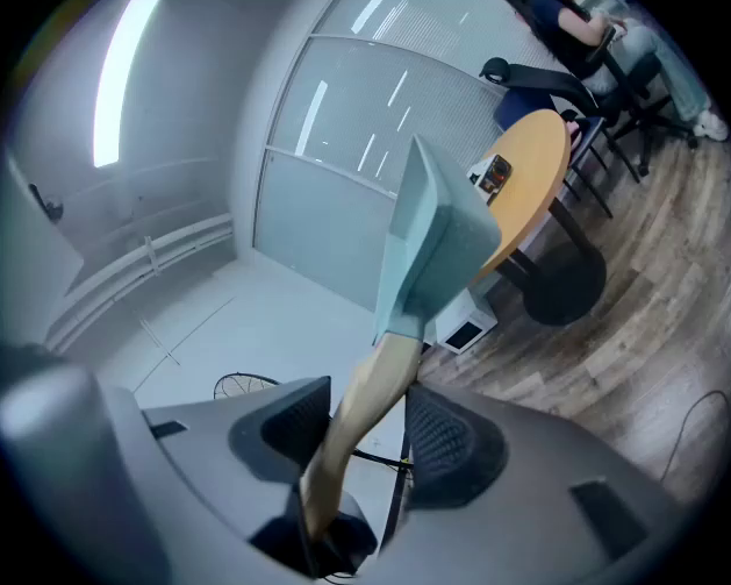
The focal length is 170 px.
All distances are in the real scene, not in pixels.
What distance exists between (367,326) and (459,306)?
880mm

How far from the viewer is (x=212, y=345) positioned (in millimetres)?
1170

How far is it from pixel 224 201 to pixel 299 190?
3.437 feet

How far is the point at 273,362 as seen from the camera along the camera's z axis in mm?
1269

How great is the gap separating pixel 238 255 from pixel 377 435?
244.2 centimetres

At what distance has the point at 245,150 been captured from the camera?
3.957ft

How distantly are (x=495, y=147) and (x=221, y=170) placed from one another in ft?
8.004

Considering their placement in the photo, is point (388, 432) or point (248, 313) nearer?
point (388, 432)

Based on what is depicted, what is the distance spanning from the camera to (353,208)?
1.333 metres

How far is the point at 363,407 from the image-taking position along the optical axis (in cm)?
8.6

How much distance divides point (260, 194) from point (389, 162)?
1252mm

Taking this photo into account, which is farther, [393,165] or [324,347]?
[324,347]

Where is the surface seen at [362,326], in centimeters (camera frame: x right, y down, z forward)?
(-3.5, 33.4, 171.7)

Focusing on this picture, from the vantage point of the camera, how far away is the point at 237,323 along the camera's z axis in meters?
1.380

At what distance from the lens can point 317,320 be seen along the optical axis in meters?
1.638

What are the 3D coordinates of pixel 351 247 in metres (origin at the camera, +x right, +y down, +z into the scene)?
(-0.124, -0.402, 1.521)

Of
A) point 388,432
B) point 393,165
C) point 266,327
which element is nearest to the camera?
point 393,165

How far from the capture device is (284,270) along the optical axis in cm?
184.2

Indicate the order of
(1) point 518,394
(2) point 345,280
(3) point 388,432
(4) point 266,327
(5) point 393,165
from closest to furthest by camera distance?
(1) point 518,394 → (5) point 393,165 → (3) point 388,432 → (4) point 266,327 → (2) point 345,280

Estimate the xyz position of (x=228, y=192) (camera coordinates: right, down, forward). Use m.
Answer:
(-1.507, -1.089, 1.482)

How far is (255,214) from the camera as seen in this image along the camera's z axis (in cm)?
155.2

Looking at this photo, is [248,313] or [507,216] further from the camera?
[248,313]

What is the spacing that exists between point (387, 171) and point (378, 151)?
159 mm
